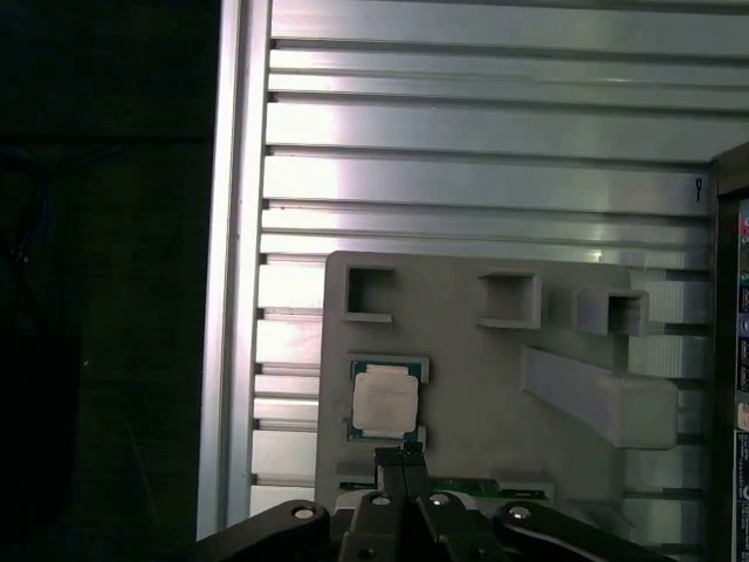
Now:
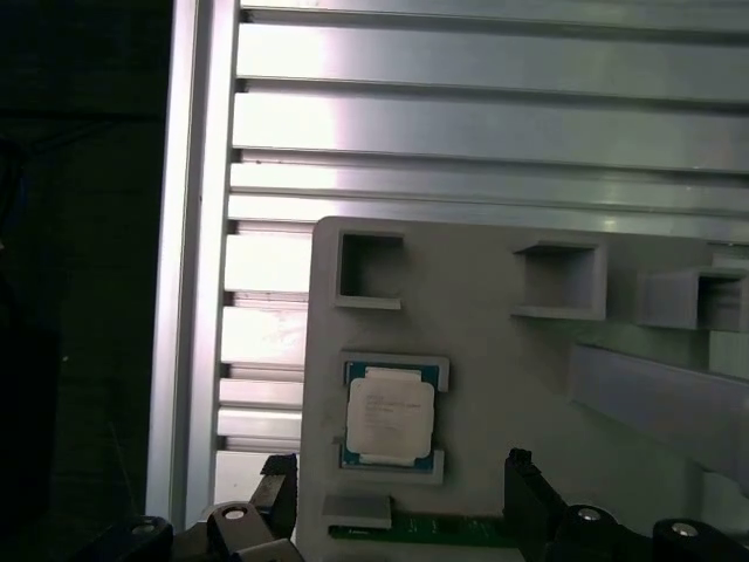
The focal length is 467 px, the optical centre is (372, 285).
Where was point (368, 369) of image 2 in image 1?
[368, 366]
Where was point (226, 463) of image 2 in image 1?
[260, 439]
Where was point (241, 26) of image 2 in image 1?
[269, 105]
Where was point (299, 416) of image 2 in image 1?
[315, 402]
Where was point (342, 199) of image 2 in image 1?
[349, 237]
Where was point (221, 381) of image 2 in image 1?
[256, 377]
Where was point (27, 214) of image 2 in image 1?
[50, 229]
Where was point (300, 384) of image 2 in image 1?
[316, 378]
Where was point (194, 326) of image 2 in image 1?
[235, 334]
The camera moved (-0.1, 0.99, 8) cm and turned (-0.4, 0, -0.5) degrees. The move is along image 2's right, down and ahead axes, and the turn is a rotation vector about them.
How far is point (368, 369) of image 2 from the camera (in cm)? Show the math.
In image 1: (368, 366)
Lens distortion: small
Corrected for the turn = (368, 366) rotated by (0.4, 0, 0.5) degrees = (367, 363)
Shift in y = 363 - 369 = -6 px, too small to triangulate
Depth ≈ 23.6 cm
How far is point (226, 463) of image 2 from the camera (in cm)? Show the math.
In image 1: (260, 439)
Lens distortion: small
Corrected for the turn = (260, 439) rotated by (0.4, 0, 0.5) degrees = (259, 434)
Shift in x = 259 - 226 = 33 px
Pixels from centre = 259 - 372 = -113 px
Depth = (focal length × move right - pixels from centre × move ahead) / shift = (467 × (-0.1) - (-113) × 8) / 33 = (-46.7 - (-904)) / 33 = 857.3 / 33 = 26.0 cm
